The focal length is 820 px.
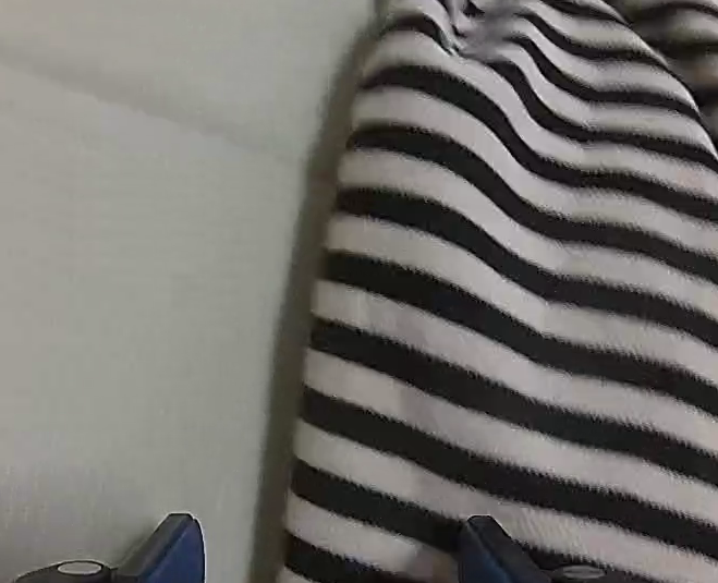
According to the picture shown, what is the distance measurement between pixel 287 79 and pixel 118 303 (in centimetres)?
7.7

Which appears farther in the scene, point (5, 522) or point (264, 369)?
point (264, 369)

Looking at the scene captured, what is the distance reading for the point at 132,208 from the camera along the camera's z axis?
0.183 meters

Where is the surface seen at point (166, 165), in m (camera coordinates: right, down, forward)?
(-0.046, -0.031, 0.189)

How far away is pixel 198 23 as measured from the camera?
0.663ft

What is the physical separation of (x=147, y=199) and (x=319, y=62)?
65 millimetres

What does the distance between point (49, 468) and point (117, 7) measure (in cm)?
11.6

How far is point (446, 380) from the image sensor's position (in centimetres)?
15.8

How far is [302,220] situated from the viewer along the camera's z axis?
20.1cm

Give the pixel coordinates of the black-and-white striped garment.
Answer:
[581, 289]

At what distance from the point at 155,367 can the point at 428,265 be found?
0.065 m

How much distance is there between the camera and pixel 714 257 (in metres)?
0.172

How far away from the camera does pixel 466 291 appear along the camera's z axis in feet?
0.531

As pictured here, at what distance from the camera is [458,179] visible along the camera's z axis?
16.9cm

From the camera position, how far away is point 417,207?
0.550 feet

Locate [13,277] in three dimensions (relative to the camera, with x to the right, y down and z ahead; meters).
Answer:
(-0.076, -0.004, 0.166)

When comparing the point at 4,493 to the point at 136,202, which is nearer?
the point at 4,493
